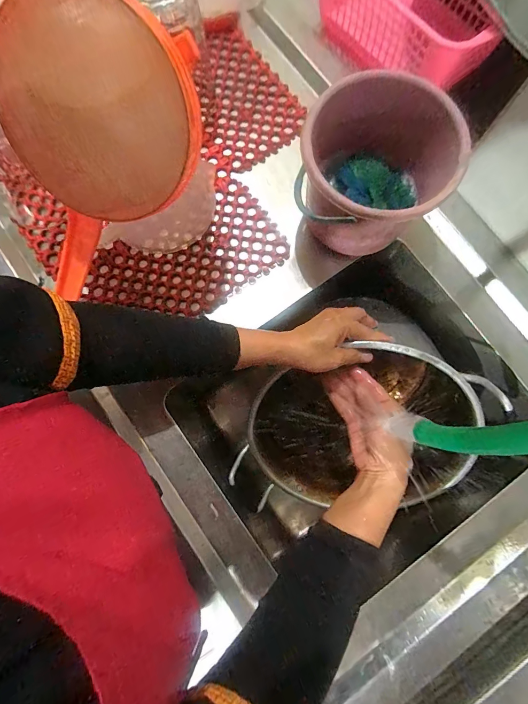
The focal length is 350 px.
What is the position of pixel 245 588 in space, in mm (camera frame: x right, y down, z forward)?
(-23, 282, 412)

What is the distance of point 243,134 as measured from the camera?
0.515 metres

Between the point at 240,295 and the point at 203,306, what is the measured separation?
0.172ft

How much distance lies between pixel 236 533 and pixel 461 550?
0.906 feet

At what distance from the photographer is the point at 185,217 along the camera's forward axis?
488 mm

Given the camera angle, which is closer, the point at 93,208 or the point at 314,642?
the point at 314,642

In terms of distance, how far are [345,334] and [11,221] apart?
48.2 cm

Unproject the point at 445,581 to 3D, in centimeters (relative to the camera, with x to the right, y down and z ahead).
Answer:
(21.8, 27.6, 41.6)

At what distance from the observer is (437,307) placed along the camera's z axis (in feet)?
1.747

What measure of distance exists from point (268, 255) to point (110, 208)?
216 millimetres

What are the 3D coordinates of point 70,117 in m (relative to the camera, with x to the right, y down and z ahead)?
(-0.155, -0.189, 0.279)

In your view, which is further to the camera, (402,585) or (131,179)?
(402,585)

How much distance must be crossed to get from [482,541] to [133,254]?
585 millimetres

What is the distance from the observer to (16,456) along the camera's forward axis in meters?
0.191

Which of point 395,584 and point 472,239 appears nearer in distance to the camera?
point 395,584

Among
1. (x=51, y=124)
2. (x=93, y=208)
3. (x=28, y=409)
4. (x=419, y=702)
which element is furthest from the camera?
(x=419, y=702)

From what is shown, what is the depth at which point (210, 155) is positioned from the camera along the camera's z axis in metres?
0.506

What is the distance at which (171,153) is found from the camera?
11.77 inches

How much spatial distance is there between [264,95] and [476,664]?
79.9 centimetres

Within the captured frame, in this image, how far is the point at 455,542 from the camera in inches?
16.79

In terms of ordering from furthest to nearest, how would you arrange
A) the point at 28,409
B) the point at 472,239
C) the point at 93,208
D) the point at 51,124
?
1. the point at 472,239
2. the point at 93,208
3. the point at 51,124
4. the point at 28,409

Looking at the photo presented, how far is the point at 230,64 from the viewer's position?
0.538 meters

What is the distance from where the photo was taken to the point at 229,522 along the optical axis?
16.71 inches
